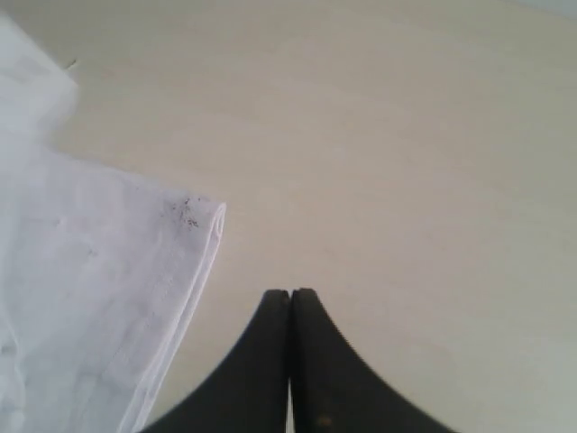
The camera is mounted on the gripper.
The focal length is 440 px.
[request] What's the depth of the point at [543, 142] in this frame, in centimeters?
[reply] It's roughly 31.6 centimeters from the lens.
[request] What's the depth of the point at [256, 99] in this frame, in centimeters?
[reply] It's roughly 30.5 centimeters from the lens.
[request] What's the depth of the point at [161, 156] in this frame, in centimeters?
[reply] It's roughly 28.3 centimeters from the lens.
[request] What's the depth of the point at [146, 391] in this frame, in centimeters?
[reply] It's roughly 23.7 centimeters from the lens.
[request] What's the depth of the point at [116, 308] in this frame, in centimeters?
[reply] It's roughly 24.9 centimeters from the lens.
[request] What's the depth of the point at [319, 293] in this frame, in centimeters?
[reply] It's roughly 26.5 centimeters from the lens.
